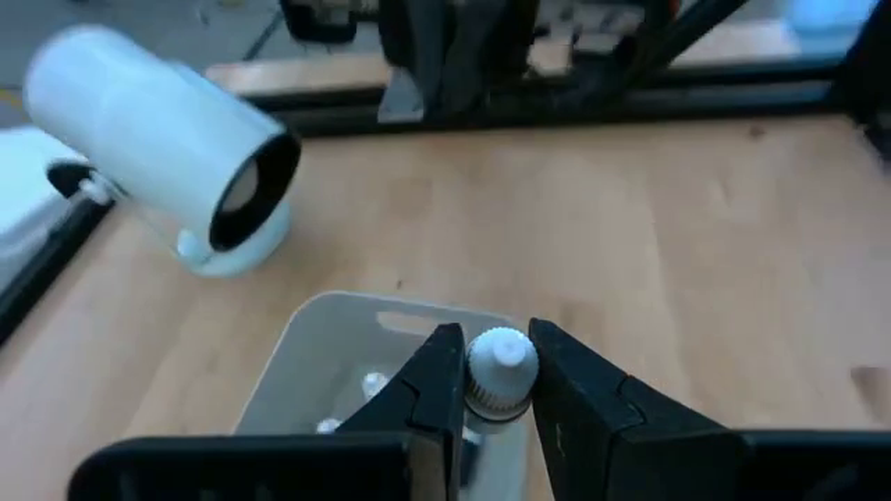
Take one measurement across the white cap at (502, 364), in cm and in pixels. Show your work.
Real size: about 1.9 cm
Endpoints: (499, 421), (505, 328)
Apparent size = sqrt((505 - 499)^2 + (421 - 328)^2) = 93 px
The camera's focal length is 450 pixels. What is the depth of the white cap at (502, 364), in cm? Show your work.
Depth = focal length * real size / apparent size = 450 * 1.9 / 93 = 9.2 cm
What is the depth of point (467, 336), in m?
0.262
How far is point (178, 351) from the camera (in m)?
0.359
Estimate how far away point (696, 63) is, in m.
0.474
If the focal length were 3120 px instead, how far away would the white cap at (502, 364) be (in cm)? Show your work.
Depth = focal length * real size / apparent size = 3120 * 1.9 / 93 = 63.7 cm
